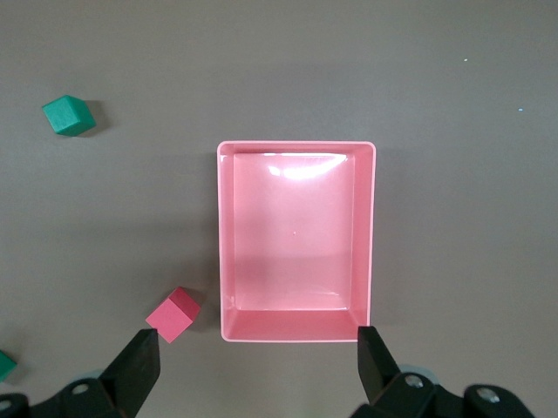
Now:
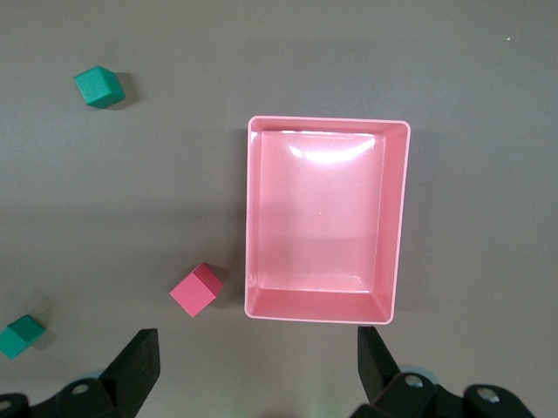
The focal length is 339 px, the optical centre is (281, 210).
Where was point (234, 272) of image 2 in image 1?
[211, 294]
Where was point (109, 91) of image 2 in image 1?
[78, 120]
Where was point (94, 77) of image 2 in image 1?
[63, 106]
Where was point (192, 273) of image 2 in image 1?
[168, 298]
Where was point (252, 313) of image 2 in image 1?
[229, 336]
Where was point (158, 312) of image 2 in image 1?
hidden
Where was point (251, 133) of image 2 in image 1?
[221, 158]
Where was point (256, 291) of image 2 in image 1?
[234, 313]
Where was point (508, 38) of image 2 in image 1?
[465, 59]
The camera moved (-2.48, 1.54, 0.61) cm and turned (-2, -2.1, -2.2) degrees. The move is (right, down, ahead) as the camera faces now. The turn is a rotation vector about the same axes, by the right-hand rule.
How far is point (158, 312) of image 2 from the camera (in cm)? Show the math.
Match in image 1: hidden, so can't triangulate
Estimated depth ≈ 66.1 cm
